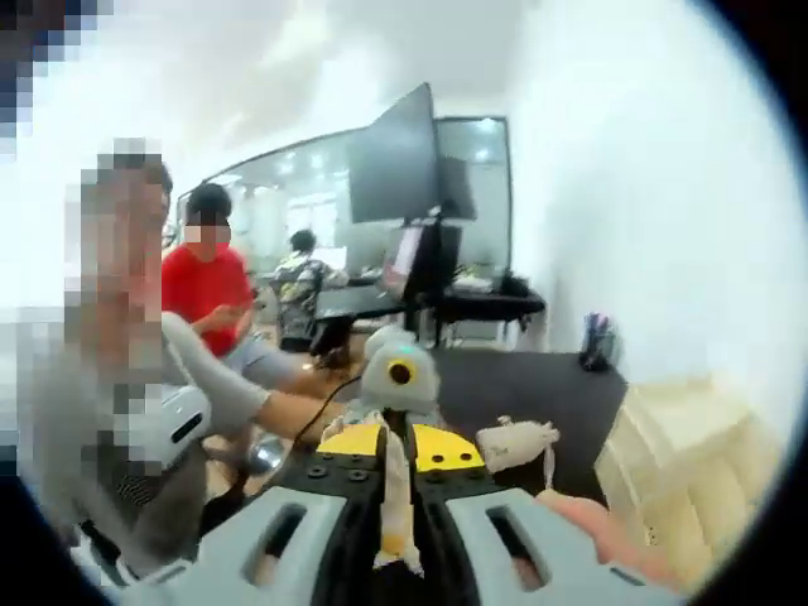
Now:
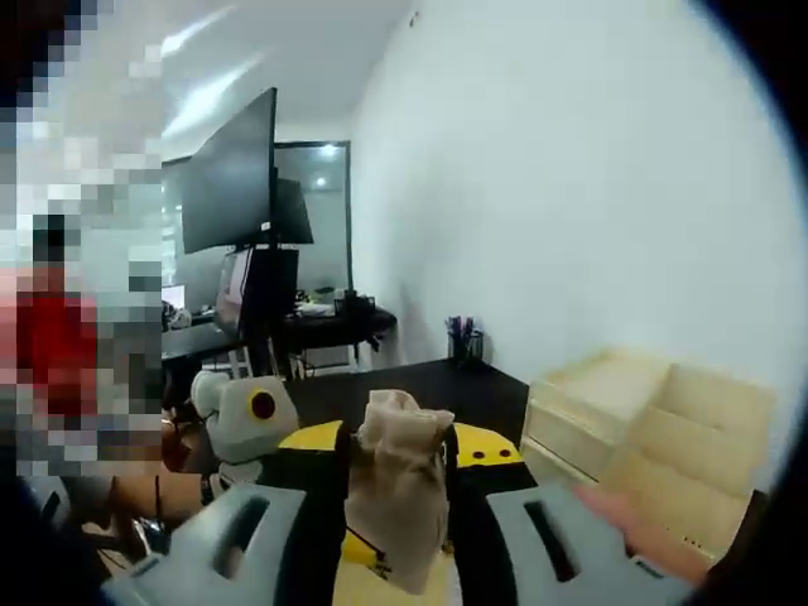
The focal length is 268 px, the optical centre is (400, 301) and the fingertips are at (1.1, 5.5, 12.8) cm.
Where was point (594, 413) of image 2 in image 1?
[660, 437]
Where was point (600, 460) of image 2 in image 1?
[649, 484]
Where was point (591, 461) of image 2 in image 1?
[644, 483]
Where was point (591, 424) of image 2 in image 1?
[655, 446]
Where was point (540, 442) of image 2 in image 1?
[618, 451]
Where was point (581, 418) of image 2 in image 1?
[652, 439]
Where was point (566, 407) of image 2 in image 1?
[644, 424]
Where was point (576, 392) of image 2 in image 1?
[656, 412]
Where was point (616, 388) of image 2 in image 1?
[691, 420]
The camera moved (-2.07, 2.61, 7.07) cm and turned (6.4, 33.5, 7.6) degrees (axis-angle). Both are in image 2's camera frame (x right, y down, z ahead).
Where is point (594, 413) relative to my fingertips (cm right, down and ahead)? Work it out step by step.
Match in image 1: (660, 437)
Lens distortion: too large to triangulate
Estimated depth ≈ 19.1 cm
Right of the camera ≈ 18.6 cm
Down from the camera ≈ 10.8 cm
Offset = (right, down, depth) − fingertips = (18.6, 10.8, 19.1) − (1.1, 5.5, 12.8) = (17.5, 5.3, 6.3) cm
Between the fingers? no
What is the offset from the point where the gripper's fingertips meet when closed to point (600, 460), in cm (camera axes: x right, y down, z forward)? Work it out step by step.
Match in image 1: (649, 484)
Lens distortion: too large to triangulate
Estimated depth ≈ 17.4 cm
Right of the camera ≈ 19.9 cm
Down from the camera ≈ 15.9 cm
Offset = (right, down, depth) − fingertips = (19.9, 15.9, 17.4) − (1.1, 5.5, 12.8) = (18.8, 10.4, 4.6) cm
Between the fingers? no
